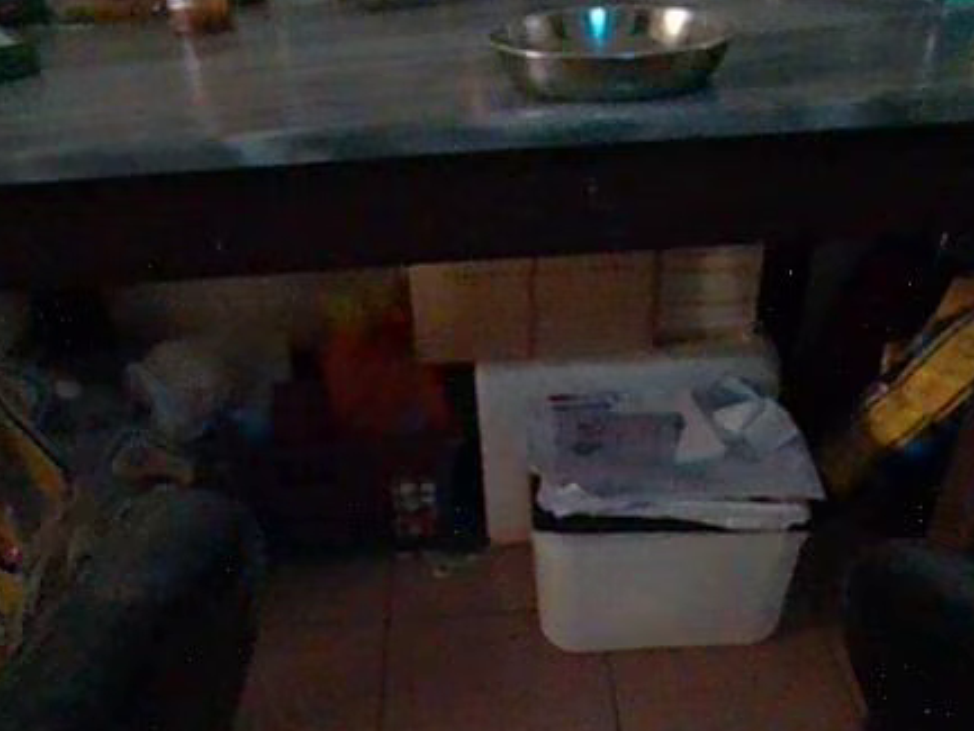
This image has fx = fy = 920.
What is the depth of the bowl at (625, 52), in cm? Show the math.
Real size ≈ 12.7 cm
Edge pixels: (498, 52), (723, 52)
Size in the image = 723 − 498 = 225 px
Distance = focal length × real size / size in the image = 920 × 12.7 / 225 = 51.9 cm
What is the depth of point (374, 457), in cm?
119.1
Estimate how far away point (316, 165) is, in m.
0.51
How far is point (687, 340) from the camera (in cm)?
111.9
